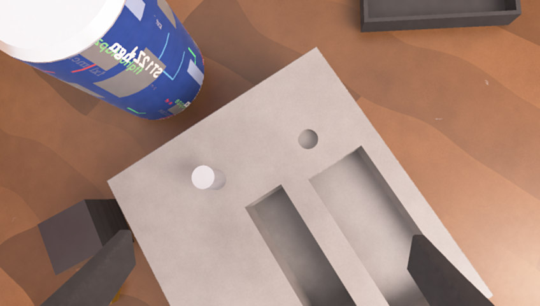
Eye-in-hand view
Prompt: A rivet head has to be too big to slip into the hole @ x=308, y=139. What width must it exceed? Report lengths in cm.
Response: 1.1

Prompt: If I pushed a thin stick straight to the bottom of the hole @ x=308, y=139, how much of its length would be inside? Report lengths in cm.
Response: 0.5

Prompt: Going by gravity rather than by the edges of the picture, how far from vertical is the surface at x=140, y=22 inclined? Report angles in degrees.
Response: 0

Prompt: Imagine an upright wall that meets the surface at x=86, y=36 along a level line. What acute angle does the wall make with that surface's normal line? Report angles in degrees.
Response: 45

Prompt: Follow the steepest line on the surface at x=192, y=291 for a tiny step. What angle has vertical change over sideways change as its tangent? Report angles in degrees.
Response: 0

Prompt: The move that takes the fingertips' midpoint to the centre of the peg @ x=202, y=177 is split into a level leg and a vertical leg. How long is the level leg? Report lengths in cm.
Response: 4.5

